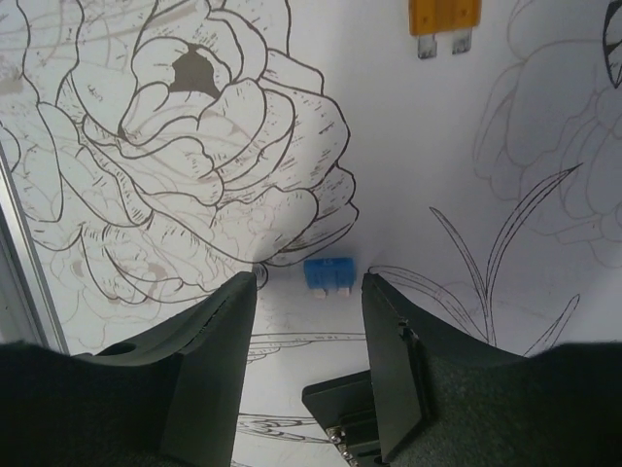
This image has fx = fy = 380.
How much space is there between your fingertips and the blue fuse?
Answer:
0.012 m
